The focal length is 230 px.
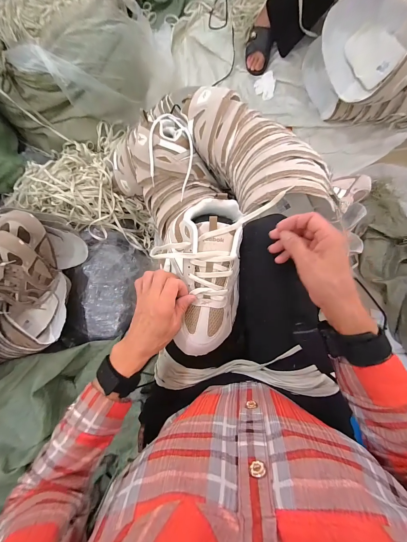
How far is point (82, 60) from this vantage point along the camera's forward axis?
0.710 m

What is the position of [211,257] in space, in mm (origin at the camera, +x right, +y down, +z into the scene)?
(11, -20, 336)

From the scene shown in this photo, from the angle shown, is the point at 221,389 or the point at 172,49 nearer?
the point at 221,389

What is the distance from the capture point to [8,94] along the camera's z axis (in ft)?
2.437

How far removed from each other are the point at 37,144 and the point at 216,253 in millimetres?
982

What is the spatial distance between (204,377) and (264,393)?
118mm

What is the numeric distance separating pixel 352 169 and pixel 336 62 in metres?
0.300

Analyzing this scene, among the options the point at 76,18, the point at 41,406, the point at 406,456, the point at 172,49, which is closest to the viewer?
the point at 406,456

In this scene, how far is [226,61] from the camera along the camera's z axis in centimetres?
86.3

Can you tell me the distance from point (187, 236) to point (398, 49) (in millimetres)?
727

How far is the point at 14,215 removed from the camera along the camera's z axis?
569 mm

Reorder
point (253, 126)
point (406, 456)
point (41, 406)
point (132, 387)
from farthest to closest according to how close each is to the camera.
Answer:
point (41, 406)
point (253, 126)
point (132, 387)
point (406, 456)

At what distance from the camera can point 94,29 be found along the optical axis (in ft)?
2.314

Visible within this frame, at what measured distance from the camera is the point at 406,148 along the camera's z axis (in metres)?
0.780

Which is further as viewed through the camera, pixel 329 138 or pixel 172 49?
pixel 172 49

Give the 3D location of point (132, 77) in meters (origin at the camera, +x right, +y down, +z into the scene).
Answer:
(-0.247, -0.677, 0.807)

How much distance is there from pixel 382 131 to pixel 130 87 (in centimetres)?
87.0

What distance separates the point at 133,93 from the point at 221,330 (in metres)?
0.926

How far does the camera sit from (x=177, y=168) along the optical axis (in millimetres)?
448

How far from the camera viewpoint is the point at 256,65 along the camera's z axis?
83.4cm

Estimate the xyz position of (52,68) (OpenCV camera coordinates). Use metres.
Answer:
(-0.450, -0.605, 0.688)

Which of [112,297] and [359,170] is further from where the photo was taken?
[359,170]

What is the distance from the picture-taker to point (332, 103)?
77.9 cm
